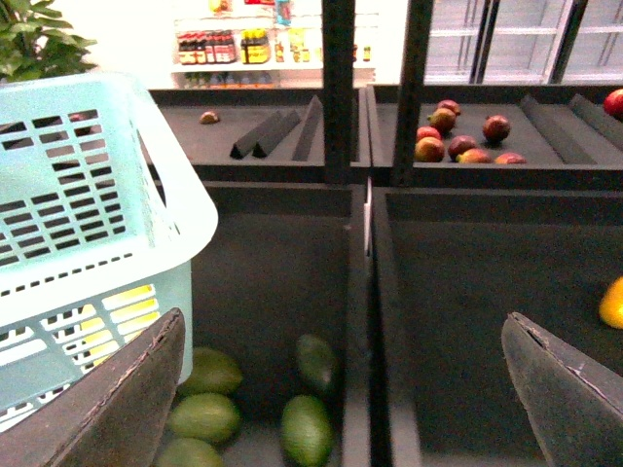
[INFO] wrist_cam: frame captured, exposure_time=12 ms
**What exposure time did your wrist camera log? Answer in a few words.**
12 ms

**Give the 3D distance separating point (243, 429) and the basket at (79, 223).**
0.301 m

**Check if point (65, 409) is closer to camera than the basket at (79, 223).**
yes

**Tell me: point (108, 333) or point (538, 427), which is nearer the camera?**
point (538, 427)

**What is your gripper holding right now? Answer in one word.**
Nothing

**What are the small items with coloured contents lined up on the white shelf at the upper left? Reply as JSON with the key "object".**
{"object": "bottles"}

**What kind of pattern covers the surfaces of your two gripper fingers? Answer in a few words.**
A fine mesh-like grid

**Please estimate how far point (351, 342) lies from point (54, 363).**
0.327 m

